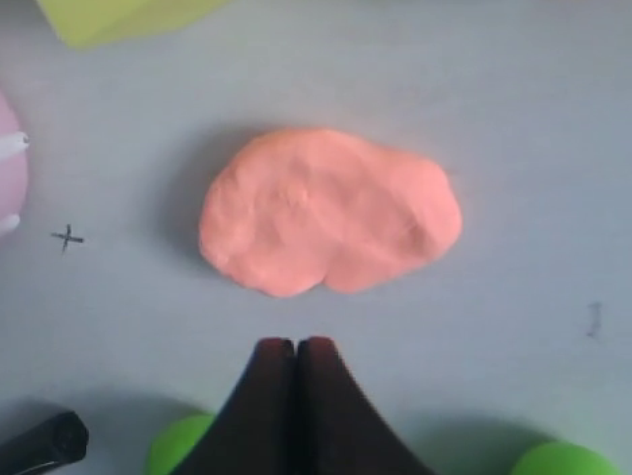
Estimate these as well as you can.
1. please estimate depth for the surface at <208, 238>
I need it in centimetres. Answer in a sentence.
Measured from the camera, the surface at <208, 238> is 17.8 cm away.
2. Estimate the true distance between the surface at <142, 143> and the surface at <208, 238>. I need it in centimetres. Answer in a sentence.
From the surface at <142, 143> to the surface at <208, 238> it is 3.5 cm.
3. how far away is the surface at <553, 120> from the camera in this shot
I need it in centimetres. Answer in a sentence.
The estimated depth of the surface at <553, 120> from the camera is 16.6 cm.
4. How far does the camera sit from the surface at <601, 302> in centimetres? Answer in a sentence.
The camera is separated from the surface at <601, 302> by 17.9 cm.
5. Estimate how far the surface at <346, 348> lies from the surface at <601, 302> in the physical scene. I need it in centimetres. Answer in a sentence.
The surface at <346, 348> lies at a distance from the surface at <601, 302> of about 7.0 cm.
